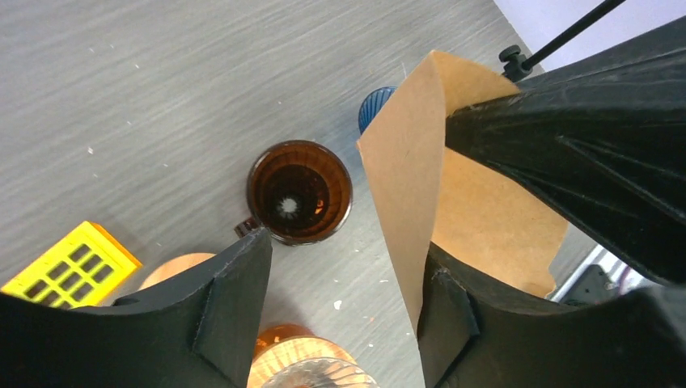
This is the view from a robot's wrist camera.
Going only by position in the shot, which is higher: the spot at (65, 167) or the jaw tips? The spot at (65, 167).
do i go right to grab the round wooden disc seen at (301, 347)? No.
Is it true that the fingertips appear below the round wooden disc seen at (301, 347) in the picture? No.
